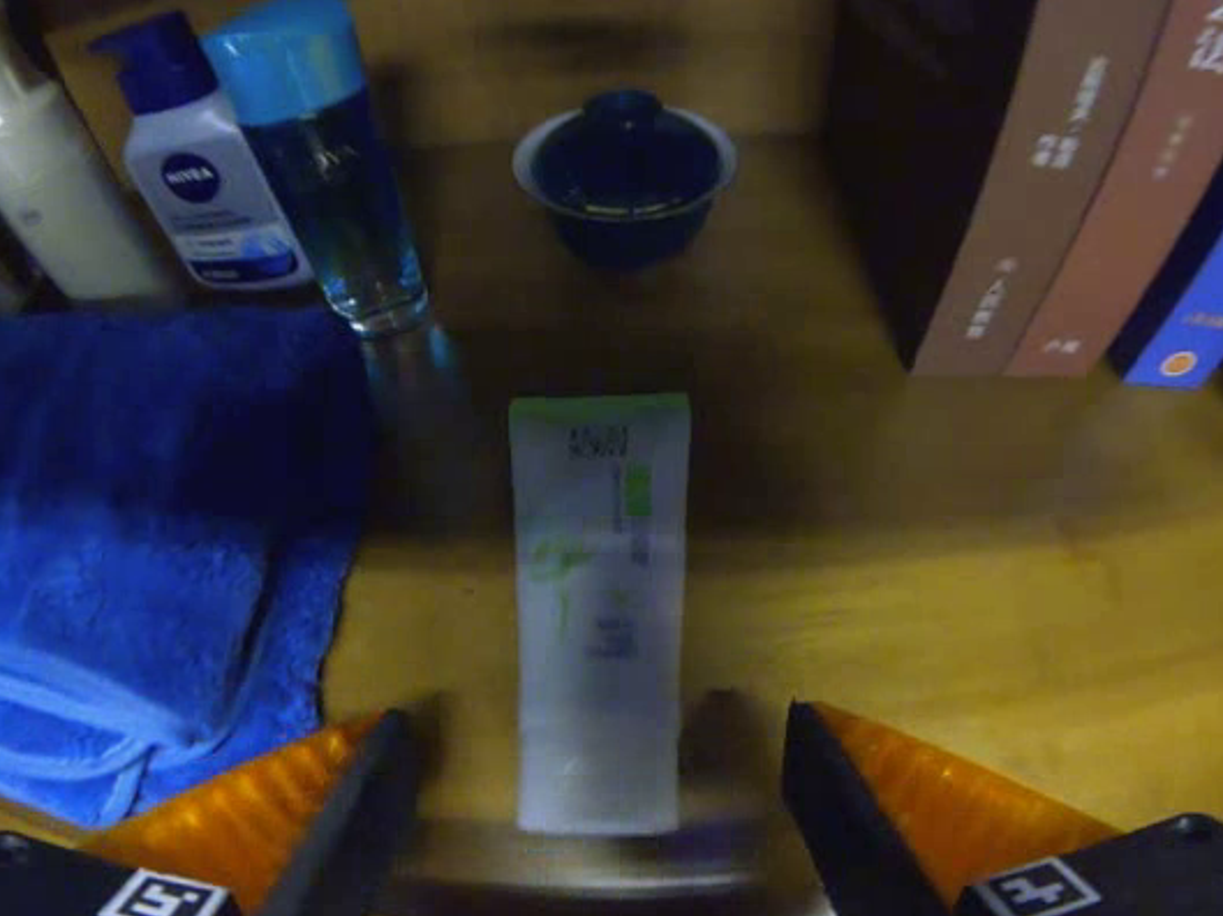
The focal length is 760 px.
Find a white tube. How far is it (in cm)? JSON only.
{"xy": [604, 604], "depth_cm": 20.3}
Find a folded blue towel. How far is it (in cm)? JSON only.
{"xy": [98, 547], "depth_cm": 15.2}
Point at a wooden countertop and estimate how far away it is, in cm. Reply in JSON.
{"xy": [953, 547], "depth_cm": 20.5}
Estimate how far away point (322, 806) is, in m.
0.101
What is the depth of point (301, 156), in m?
0.193
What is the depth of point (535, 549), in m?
0.215
